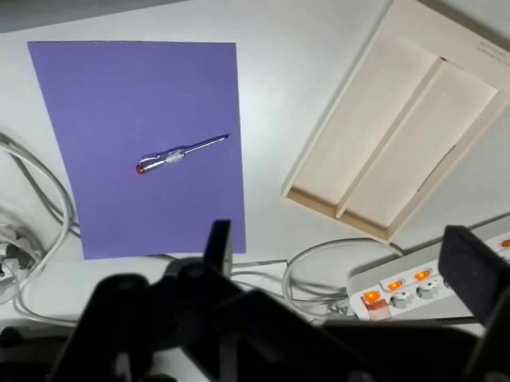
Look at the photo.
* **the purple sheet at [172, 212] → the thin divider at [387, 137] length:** 33 cm
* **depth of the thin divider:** 51 cm
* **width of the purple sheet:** 26 cm
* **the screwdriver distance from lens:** 55 cm
